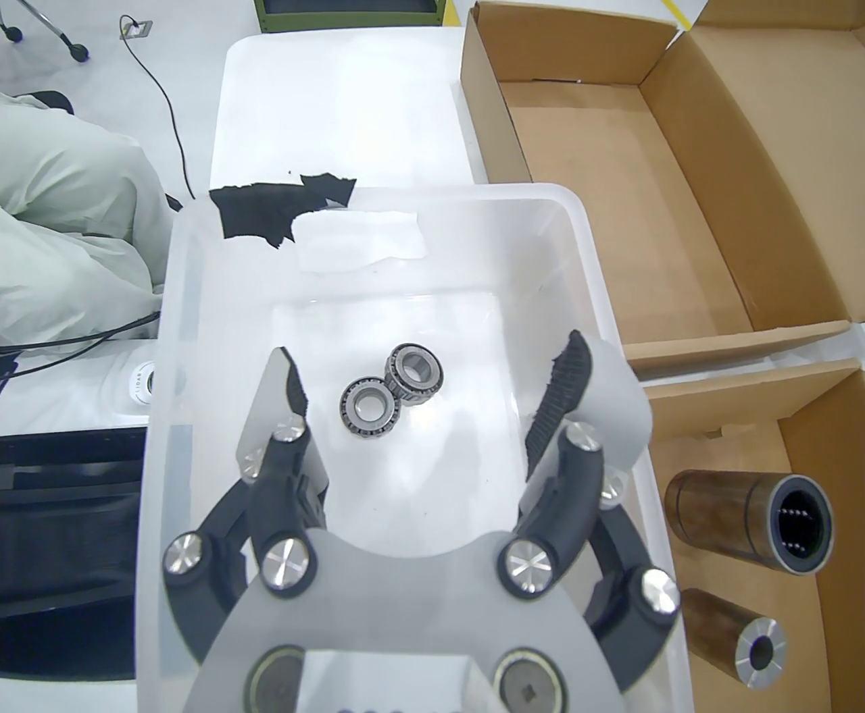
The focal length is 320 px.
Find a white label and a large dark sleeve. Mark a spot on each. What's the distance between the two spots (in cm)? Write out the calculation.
White label: pixel (359, 240), depth ~ 18.0 cm
Large dark sleeve: pixel (749, 518), depth ~ 14.9 cm
Difference across the image ~ 25.1 cm
Depth difference = 18.0 - 14.9 = 3.1 cm
Distance = sqrt(difference across the image**2 + depth difference**2) = sqrt(25.1**2 + 3.1**2) = 25.3 cm
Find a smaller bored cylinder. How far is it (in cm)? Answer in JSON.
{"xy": [738, 647], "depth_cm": 13.9}
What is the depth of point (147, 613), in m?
0.100
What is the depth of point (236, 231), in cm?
16.1
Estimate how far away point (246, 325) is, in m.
0.227
